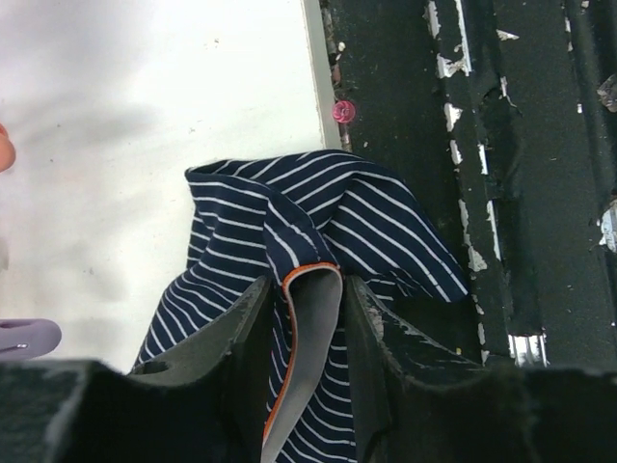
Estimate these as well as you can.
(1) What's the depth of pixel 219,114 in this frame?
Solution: 18.6cm.
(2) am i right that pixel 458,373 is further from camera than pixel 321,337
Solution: No.
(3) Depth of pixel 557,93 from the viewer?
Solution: 12.5cm.
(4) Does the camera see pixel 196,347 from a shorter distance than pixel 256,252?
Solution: Yes.
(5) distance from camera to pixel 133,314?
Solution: 22.0cm.
